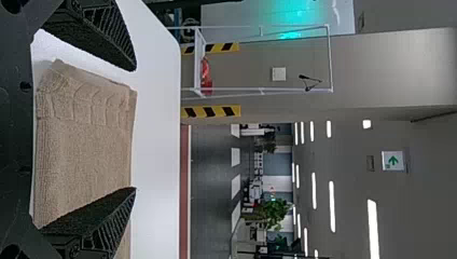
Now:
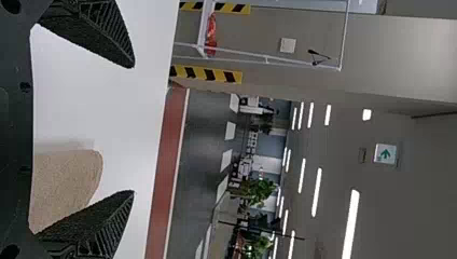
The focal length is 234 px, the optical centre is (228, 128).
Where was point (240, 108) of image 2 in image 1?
[242, 132]
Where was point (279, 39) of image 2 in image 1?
[270, 69]
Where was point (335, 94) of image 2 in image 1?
[332, 112]
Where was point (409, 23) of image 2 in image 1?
[387, 38]
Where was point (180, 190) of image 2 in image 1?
[195, 226]
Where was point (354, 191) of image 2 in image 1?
[370, 201]
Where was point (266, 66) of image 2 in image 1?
[262, 97]
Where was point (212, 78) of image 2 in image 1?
[212, 114]
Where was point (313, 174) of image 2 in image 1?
[325, 188]
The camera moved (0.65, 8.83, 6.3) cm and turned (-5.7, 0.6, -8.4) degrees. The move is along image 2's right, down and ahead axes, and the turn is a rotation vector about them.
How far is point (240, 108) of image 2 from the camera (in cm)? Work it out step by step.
Match in image 1: (242, 132)
Lens distortion: small
With the camera's turn undone = (242, 132) rotated by (5.7, -0.6, 8.4) degrees = (241, 111)
Parallax in y = 111 - 108 = 3 px, too small to triangulate
Depth by eye: about 894.8 cm
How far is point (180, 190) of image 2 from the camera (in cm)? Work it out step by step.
Match in image 1: (195, 226)
Lens distortion: small
With the camera's turn undone = (195, 226) rotated by (5.7, -0.6, 8.4) degrees = (182, 194)
Parallax in y = 194 - 190 = 4 px, too small to triangulate
Depth by eye: about 350.8 cm
